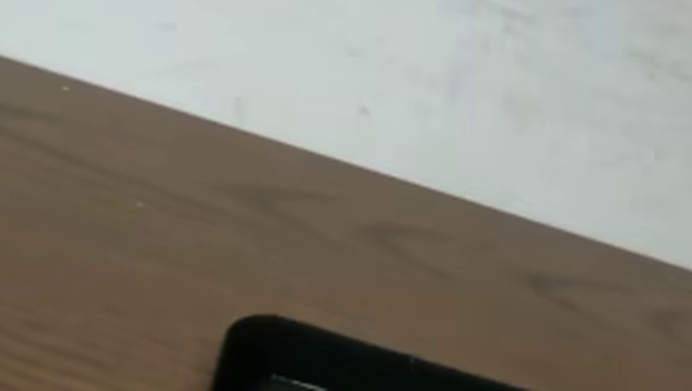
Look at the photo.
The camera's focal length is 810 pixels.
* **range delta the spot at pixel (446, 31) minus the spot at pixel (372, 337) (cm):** 15.7
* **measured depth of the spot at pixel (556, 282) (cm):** 56.1
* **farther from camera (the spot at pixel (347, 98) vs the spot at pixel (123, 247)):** spot at pixel (347, 98)
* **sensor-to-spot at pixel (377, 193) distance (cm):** 59.7
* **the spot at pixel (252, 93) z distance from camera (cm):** 61.4
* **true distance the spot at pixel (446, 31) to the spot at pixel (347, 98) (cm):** 8.6
